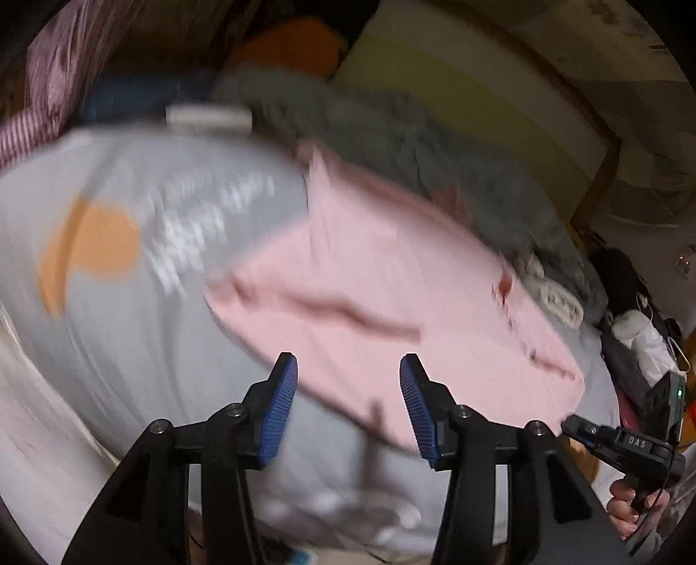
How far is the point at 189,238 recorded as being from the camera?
0.182 metres

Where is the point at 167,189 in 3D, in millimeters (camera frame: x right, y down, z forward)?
(-177, -100, 208)

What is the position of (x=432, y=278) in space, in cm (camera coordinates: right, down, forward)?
(9.6, -1.2, 28.8)

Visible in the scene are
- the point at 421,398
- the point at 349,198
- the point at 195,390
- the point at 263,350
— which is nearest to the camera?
the point at 421,398

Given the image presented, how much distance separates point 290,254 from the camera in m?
0.206

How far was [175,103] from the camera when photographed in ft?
1.442

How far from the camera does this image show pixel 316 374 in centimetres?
15.3

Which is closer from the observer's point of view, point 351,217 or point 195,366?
point 195,366

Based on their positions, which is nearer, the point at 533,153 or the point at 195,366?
the point at 195,366

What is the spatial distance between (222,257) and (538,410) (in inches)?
12.80

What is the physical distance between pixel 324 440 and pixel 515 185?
103.8 cm

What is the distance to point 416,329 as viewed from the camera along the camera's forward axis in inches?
8.33

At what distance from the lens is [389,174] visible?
0.658 metres

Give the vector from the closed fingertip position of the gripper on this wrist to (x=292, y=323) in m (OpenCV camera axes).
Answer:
(-0.034, -0.013, 0.038)

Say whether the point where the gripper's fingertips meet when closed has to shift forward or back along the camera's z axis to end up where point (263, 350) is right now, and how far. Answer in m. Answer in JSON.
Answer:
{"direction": "forward", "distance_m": 0.021}

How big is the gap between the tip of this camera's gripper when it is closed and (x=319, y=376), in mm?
32

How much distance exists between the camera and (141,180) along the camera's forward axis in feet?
0.654

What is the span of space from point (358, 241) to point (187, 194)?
183mm

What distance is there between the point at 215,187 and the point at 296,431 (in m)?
0.253

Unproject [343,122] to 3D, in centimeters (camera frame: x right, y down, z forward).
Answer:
(-0.8, -49.3, 67.6)

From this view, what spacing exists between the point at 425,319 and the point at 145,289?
8.67 inches

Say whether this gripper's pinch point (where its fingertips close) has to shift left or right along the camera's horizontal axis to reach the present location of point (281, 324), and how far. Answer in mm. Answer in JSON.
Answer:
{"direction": "left", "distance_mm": 41}

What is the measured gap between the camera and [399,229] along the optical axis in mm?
368

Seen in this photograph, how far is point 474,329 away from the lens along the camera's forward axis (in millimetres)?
248

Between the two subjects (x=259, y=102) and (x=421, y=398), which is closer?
(x=421, y=398)

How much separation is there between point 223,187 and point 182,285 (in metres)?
0.156

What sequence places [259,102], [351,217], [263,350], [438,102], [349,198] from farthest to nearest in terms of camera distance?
1. [438,102]
2. [259,102]
3. [349,198]
4. [351,217]
5. [263,350]
